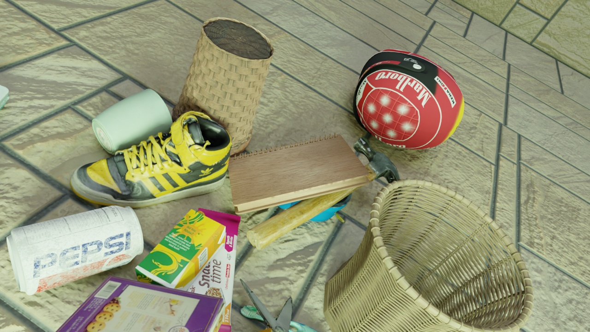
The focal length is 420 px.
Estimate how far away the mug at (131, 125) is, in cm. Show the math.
Opposite edges: (96, 137), (167, 107)
Real size across the view ≈ 12.8 cm
Size in pixels = sqrt((167 - 96)^2 + (137 - 107)^2) = 77 px
Distance = focal length * real size / size in pixels = 420 * 12.8 / 77 = 69.8 cm
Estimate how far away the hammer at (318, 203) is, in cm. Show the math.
Opposite edges: (246, 235), (392, 162)
Real size across the view ≈ 26.8 cm
Size in pixels = sqrt((392 - 246)^2 + (235 - 162)^2) = 163 px
Distance = focal length * real size / size in pixels = 420 * 26.8 / 163 = 69.1 cm
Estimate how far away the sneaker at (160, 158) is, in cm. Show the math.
Opposite edges: (86, 200), (226, 130)
Real size across the view ≈ 23.5 cm
Size in pixels = sqrt((226 - 86)^2 + (200 - 130)^2) = 157 px
Distance = focal length * real size / size in pixels = 420 * 23.5 / 157 = 62.9 cm
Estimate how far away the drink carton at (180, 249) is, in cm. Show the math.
Opposite edges: (215, 220), (155, 284)
Real size across the view ≈ 11.9 cm
Size in pixels = sqrt((215 - 155)^2 + (284 - 220)^2) = 88 px
Distance = focal length * real size / size in pixels = 420 * 11.9 / 88 = 56.8 cm
